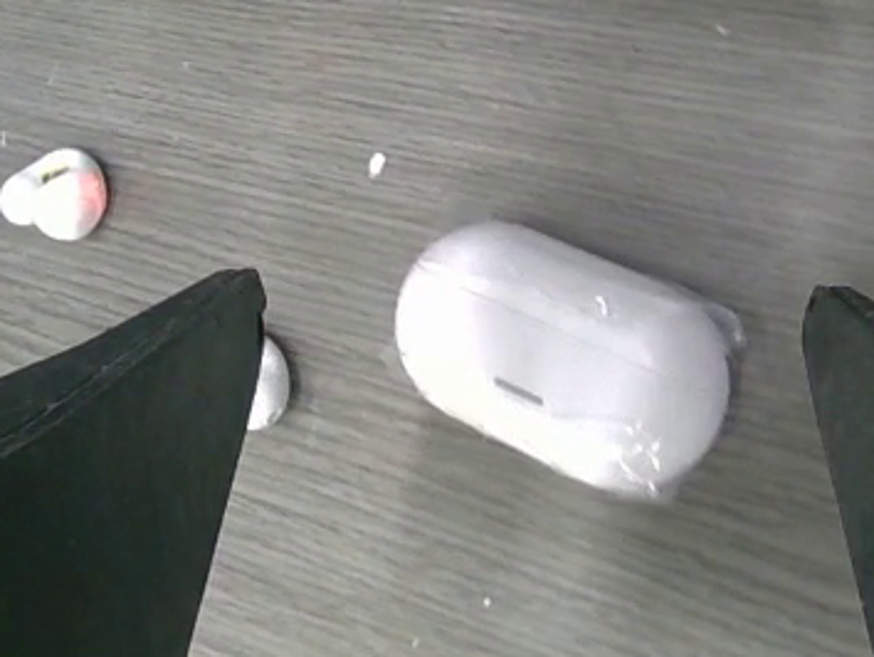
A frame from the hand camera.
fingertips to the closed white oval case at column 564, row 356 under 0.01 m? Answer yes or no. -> no
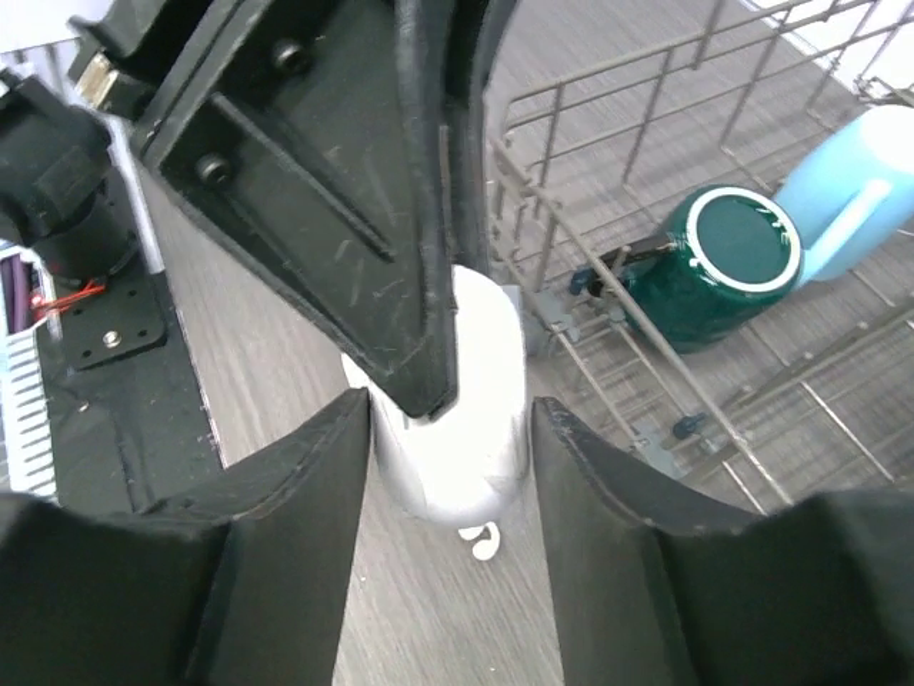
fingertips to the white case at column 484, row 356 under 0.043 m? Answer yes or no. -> yes
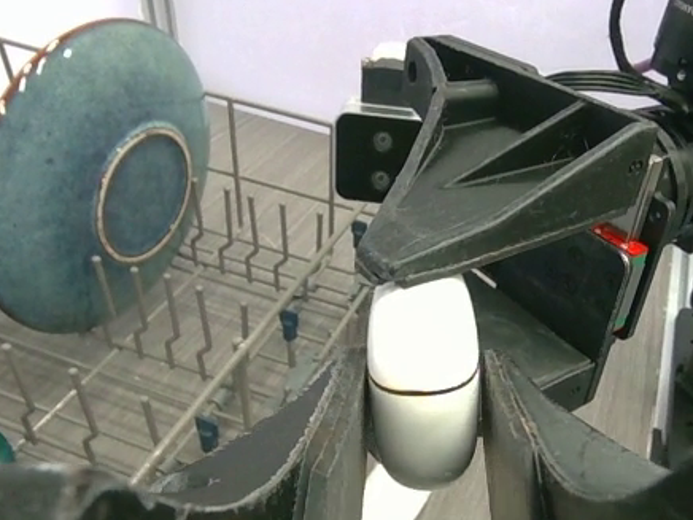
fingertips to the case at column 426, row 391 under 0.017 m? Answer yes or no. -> no
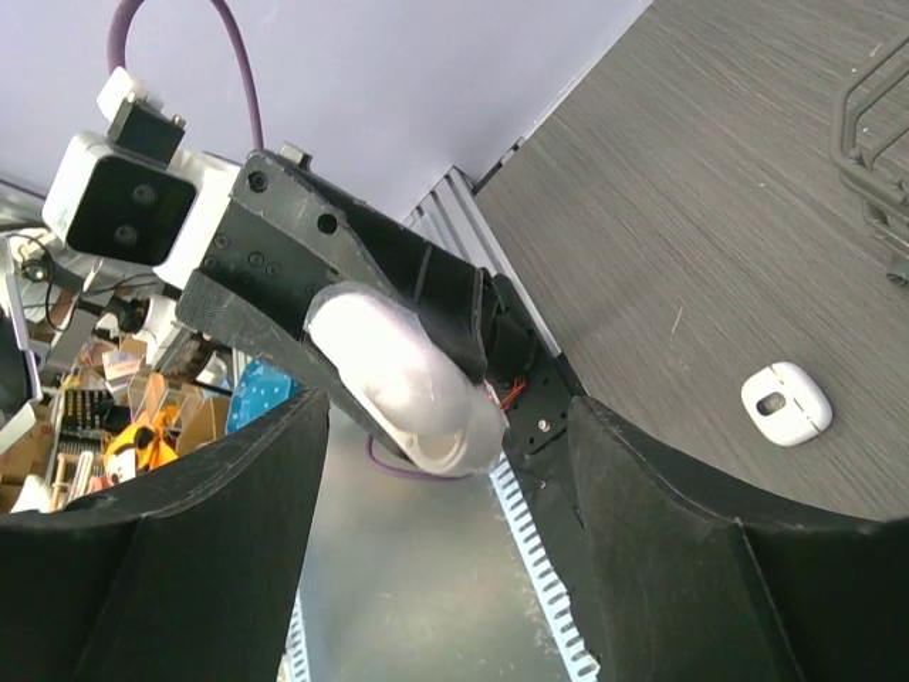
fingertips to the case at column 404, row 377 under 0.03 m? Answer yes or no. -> yes
